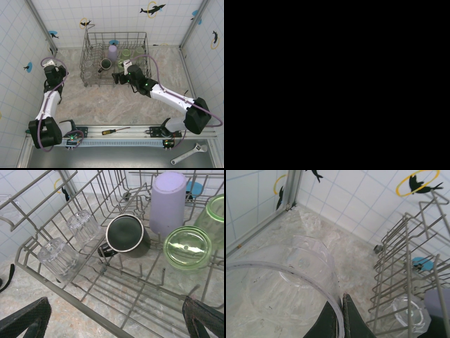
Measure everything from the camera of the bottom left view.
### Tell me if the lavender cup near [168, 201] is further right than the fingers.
Yes

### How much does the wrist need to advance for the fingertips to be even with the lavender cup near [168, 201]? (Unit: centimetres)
21 centimetres

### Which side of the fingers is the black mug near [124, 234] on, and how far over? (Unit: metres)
Right: 0.02 metres

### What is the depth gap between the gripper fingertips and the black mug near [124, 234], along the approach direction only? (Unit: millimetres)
193 millimetres

